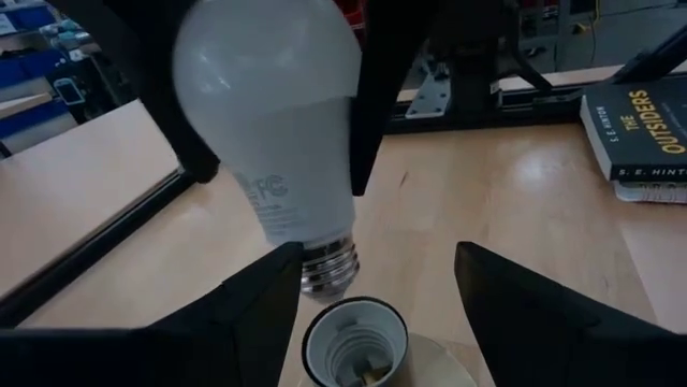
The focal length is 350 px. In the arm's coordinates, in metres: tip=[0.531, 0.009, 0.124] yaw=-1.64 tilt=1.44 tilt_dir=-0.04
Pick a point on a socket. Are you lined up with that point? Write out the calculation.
Socket: at (355, 343)
Spot straight below the gripper: (395, 349)
Offset right in the image: about -0.014 m
Offset up in the image: about 0.006 m
Image right, in the arm's axes = (cos(yaw), sin(yaw)) = (cos(-1.64), sin(-1.64)) = (-0.069, -0.998)
Image up, in the arm's axes = (-sin(yaw), cos(yaw)) = (0.998, -0.069)
Move = offset right * image right + offset up * image up = -0.014 * (-0.069, -0.998) + 0.006 * (0.998, -0.069) = (0.007, 0.014) m
New position = tip + move = (0.531, 0.009) + (0.007, 0.014) = (0.538, 0.023) m
Distance to move = sqrt(0.007^2 + 0.014^2) = 0.016 m
Lined up (within 0.02 m)? 0.016 < 0.02, so yes
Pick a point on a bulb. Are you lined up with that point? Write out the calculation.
Bulb: at (274, 124)
Spot straight below the gripper: (395, 349)
Offset right in the image: about -0.019 m
Offset up in the image: about 0.000 m
Image right, in the arm's axes = (cos(yaw), sin(yaw)) = (cos(-1.64), sin(-1.64)) = (-0.069, -0.998)
Image up, in the arm's axes = (-sin(yaw), cos(yaw)) = (0.998, -0.069)
Move = offset right * image right + offset up * image up = -0.019 * (-0.069, -0.998) + 0.000 * (0.998, -0.069) = (0.001, 0.019) m
New position = tip + move = (0.531, 0.009) + (0.001, 0.019) = (0.532, 0.028) m
Distance to move = sqrt(0.001^2 + 0.019^2) = 0.019 m
Lined up (within 0.02 m)? 0.019 < 0.02, so yes
